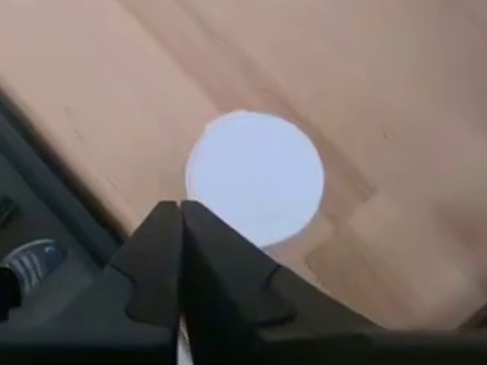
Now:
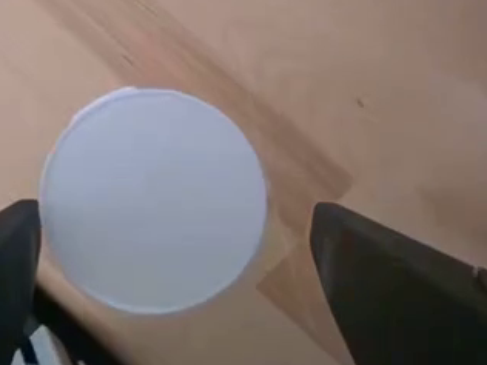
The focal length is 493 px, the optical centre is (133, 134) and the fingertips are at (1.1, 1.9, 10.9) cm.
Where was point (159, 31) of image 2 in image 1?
[245, 73]
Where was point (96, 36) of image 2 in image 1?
[200, 73]
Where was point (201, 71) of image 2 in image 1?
[272, 103]
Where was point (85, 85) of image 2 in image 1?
[190, 106]
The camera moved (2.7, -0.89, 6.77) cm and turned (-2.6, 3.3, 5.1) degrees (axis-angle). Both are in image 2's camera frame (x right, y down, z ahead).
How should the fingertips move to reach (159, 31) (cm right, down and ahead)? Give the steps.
In image 1: (245, 73)
Lens distortion: small
Corrected for the turn = (245, 73) rotated by (2.6, -3.3, -5.1) degrees = (209, 43)
Shift in x = 209 - 159 = 50 px
Pixels from centre = 209 - 133 = 76 px
Depth = (focal length · move right - pixels from centre · move ahead) / shift = (493 · 2.7 - 76 · 6.77) / 50 = (1331.1 - 514.52) / 50 = 816.58 / 50 = 16.3 cm
Right of the camera = (x - centre x) · depth / focal length = (159 - 133) · 16.3 / 493 = 0.9 cm
Down from the camera = (y - centre y) · depth / focal length = (31 - 134) · 16.3 / 493 = -3.4 cm
Offset = (right, down, depth) - fingertips = (0.9, -3.4, 16.3) - (1.1, 1.9, 10.9) = (-0.2, -5.3, 5.4) cm
If I closed now, would that point be between the fingertips? no
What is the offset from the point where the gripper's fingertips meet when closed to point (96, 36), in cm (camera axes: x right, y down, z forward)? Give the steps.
In image 1: (200, 73)
Lens distortion: small
Corrected for the turn = (200, 73) rotated by (2.6, -3.3, -5.1) degrees = (165, 46)
Shift in x = 165 - 96 = 69 px
Pixels from centre = 165 - 133 = 32 px
Depth = (focal length · move right - pixels from centre · move ahead) / shift = (493 · 2.7 - 32 · 6.77) / 69 = (1331.1 - 216.64) / 69 = 1114.46 / 69 = 16.2 cm
Right of the camera = (x - centre x) · depth / focal length = (96 - 133) · 16.2 / 493 = -1.2 cm
Down from the camera = (y - centre y) · depth / focal length = (36 - 134) · 16.2 / 493 = -3.2 cm
Offset = (right, down, depth) - fingertips = (-1.2, -3.2, 16.2) - (1.1, 1.9, 10.9) = (-2.3, -5.1, 5.3) cm
If I closed now, would that point be between the fingertips? no
